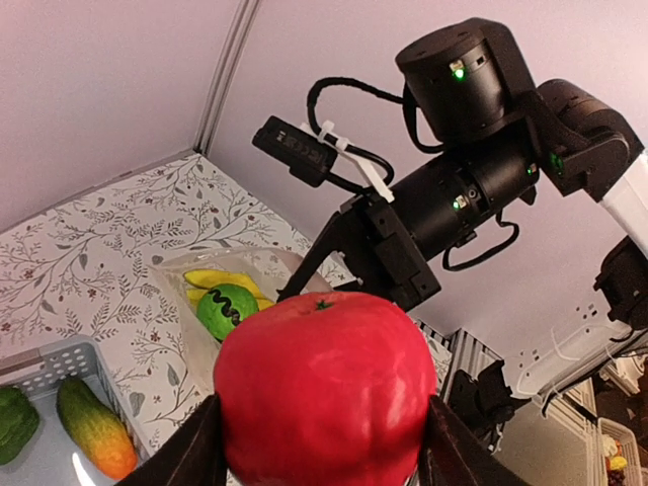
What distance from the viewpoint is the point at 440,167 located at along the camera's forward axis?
20.7cm

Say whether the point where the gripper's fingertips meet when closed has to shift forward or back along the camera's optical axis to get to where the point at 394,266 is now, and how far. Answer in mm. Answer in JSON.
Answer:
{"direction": "forward", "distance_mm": 94}

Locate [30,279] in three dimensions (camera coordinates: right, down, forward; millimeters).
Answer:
(-409, 58, 366)

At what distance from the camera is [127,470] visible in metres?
0.26

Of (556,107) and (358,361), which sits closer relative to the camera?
(358,361)

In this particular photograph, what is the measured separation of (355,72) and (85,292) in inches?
22.12

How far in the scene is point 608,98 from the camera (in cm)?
38.7

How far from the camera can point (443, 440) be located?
0.221ft

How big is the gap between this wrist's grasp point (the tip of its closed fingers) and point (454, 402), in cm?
54.4

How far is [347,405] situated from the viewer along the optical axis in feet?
0.23

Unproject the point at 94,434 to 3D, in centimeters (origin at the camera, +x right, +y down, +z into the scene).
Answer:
(-22.3, 19.3, 25.2)

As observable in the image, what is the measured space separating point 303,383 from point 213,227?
1.851 feet

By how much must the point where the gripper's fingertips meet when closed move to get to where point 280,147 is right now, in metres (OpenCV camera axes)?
(-0.025, -0.108, 0.113)

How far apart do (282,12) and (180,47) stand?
206mm

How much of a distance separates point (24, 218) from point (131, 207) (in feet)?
0.65

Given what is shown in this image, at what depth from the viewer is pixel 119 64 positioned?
0.44m

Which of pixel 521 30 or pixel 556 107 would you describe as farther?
pixel 521 30

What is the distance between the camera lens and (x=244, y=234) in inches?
24.56

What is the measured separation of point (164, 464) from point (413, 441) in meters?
0.06

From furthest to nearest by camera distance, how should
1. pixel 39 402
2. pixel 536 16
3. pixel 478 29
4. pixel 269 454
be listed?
1. pixel 536 16
2. pixel 39 402
3. pixel 478 29
4. pixel 269 454

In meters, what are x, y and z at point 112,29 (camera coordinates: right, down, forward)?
(-0.308, -0.309, 0.382)

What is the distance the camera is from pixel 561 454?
53.6 cm

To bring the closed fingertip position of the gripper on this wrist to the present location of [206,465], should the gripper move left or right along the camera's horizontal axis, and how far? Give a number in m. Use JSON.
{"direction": "left", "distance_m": 0.024}

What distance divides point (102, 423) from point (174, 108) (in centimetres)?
58.4

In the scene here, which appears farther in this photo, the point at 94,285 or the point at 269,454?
the point at 94,285

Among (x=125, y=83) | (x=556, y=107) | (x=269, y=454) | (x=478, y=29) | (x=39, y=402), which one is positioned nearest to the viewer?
(x=269, y=454)

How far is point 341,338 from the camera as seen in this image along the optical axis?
79 millimetres
